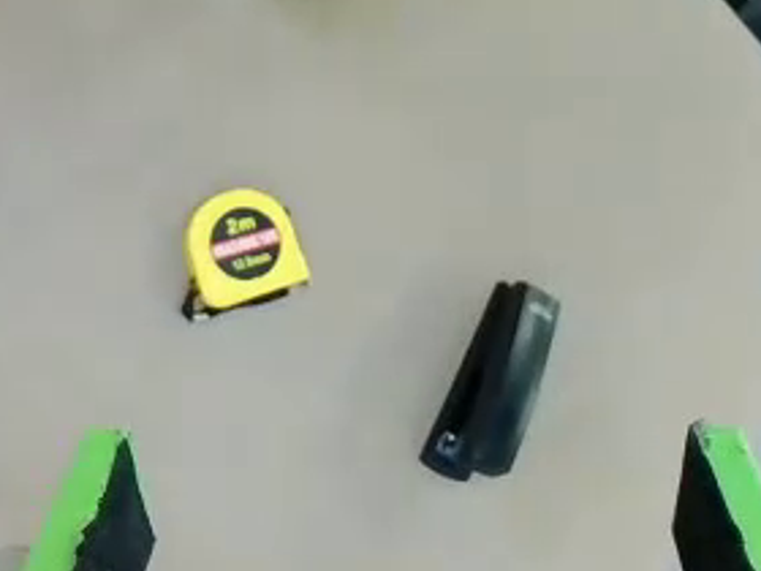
[request] The tape measure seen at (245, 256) should sit in the middle of the final image. Adding canvas is not allowed, only trimming: which side, right or left?
[reply] Right
[request] Assuming x increases rightward, does the tape measure have a larger x-coordinate than the image's centre pixel?
[reply] No
